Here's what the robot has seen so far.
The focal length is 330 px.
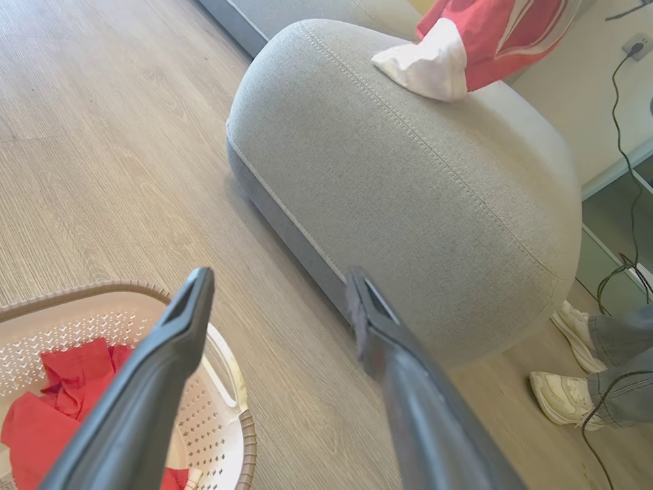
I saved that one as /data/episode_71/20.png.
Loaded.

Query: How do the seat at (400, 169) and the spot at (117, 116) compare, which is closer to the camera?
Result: the seat at (400, 169)
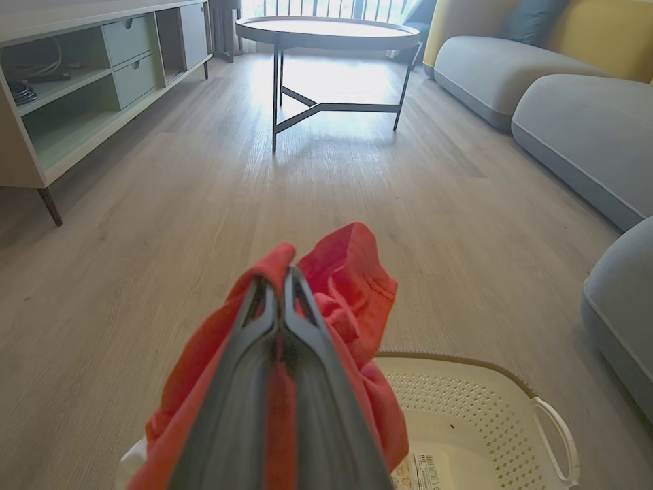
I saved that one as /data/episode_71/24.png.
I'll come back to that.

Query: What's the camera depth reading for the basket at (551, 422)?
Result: 48 centimeters
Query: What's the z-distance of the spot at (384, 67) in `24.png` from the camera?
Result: 306 centimeters
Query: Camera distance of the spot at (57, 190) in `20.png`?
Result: 47 centimeters
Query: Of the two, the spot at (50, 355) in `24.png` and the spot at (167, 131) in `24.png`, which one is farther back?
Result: the spot at (167, 131) in `24.png`
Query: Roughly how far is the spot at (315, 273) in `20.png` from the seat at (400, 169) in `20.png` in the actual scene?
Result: 25 centimeters
